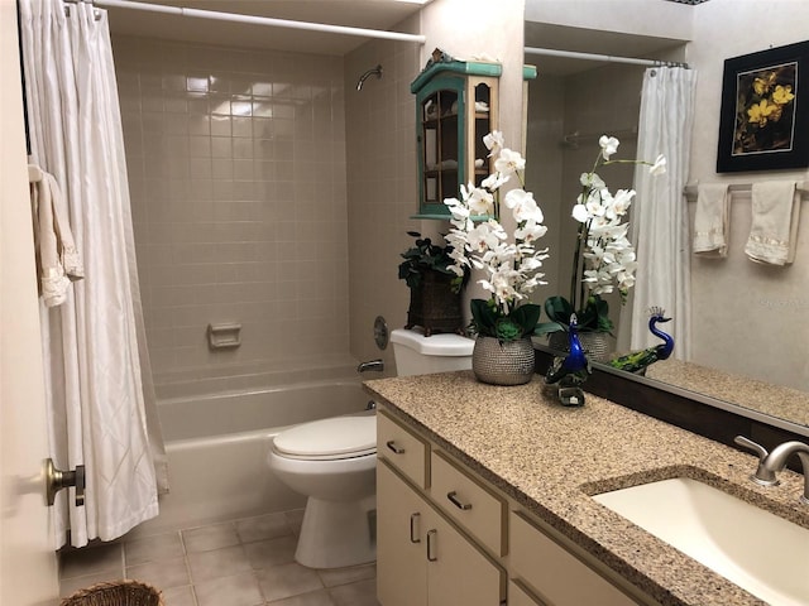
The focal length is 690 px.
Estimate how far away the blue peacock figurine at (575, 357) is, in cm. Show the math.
Endpoints: (576, 314), (560, 404)
True span ~ 23.4 cm
Span in the image = sqrt((576 - 560)**2 + (404 - 314)**2) = 91 px
Distance = focal length * true span / span in the image = 690 * 23.4 / 91 = 177.4 cm
